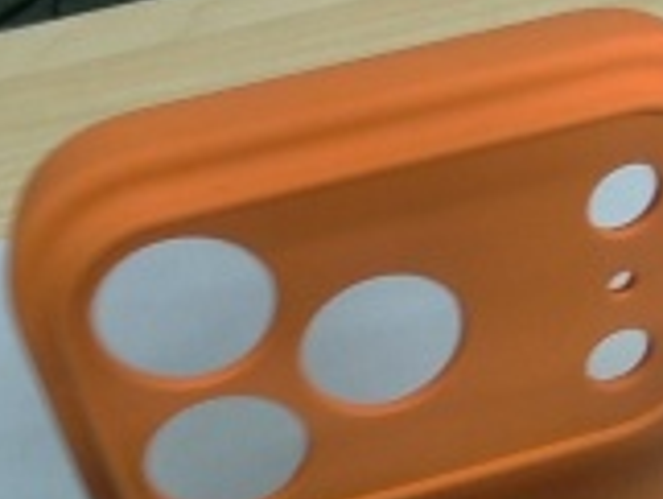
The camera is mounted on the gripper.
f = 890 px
Would you say the orange case at (x=401, y=402) sits under 20cm away from the camera? Answer yes or no. Answer: yes
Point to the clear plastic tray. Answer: I can't answer that: there isn't a clear plastic tray in the photo.
